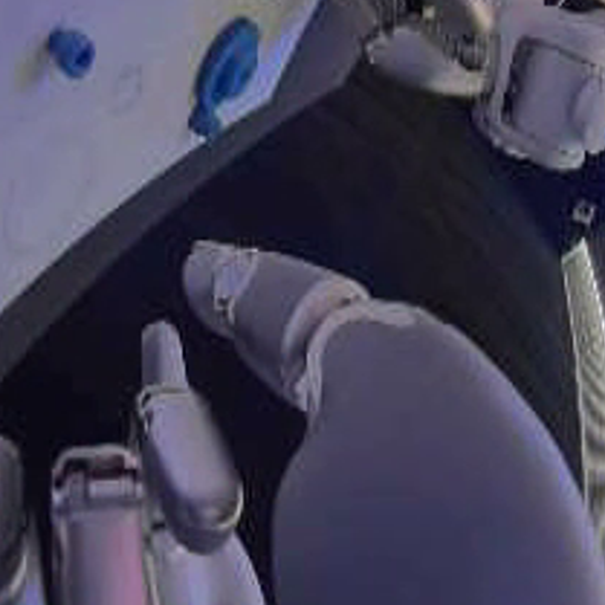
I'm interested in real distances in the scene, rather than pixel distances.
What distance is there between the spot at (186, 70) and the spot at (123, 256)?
I get 16.4 centimeters.
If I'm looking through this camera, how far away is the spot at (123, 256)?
About 34.5 centimeters.
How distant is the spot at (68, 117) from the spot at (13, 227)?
Somewhere around 5.4 centimeters.
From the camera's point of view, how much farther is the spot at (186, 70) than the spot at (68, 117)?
8.1 centimeters behind.
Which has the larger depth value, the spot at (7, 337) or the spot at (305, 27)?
The spot at (305, 27).
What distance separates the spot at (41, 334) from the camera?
Depth: 27.5 centimeters.
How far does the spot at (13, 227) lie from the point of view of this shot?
Somewhere near 16.7 centimeters.
